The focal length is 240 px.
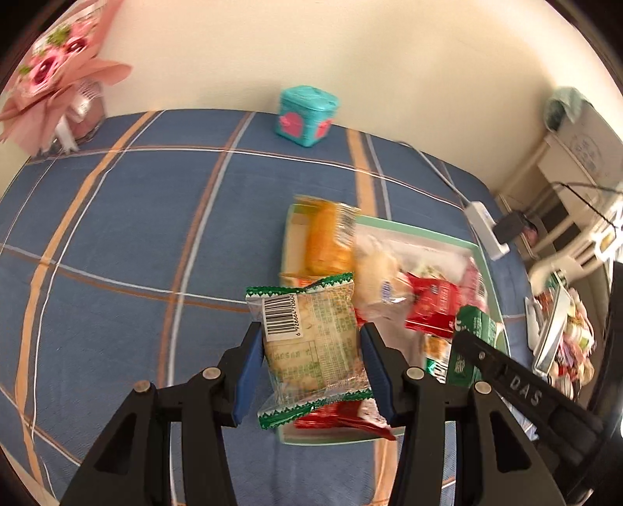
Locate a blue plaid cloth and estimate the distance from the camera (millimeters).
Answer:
[136, 234], 223 millimeters

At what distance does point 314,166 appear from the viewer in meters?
0.334

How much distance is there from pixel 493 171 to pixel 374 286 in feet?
2.006

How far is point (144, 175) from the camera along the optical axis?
26.2cm

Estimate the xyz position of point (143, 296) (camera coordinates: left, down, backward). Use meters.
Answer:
(0.166, 0.030, -0.196)

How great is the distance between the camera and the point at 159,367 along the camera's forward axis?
0.559ft

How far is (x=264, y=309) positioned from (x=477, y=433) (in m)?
0.107

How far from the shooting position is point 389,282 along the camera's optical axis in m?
0.204

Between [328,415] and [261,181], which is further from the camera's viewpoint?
[261,181]

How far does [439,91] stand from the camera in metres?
0.337

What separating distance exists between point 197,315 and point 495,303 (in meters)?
0.376

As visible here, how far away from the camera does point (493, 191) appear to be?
1.771ft

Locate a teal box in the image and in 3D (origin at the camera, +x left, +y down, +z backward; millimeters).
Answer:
(307, 116), at (5, -228, -310)

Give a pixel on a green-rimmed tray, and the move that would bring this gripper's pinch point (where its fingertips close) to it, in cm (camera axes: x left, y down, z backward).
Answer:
(491, 288), offset (-26.5, -0.4, -14.6)

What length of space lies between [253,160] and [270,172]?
3.7 centimetres

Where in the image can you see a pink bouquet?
[55, 78]

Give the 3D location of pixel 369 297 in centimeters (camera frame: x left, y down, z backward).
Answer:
(-5.0, 2.5, -19.5)

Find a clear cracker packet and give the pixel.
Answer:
[309, 343]

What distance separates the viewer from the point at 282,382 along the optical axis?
10.0 cm

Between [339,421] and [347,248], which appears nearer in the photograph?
[339,421]

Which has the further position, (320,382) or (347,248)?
(347,248)

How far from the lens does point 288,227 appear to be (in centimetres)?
23.5
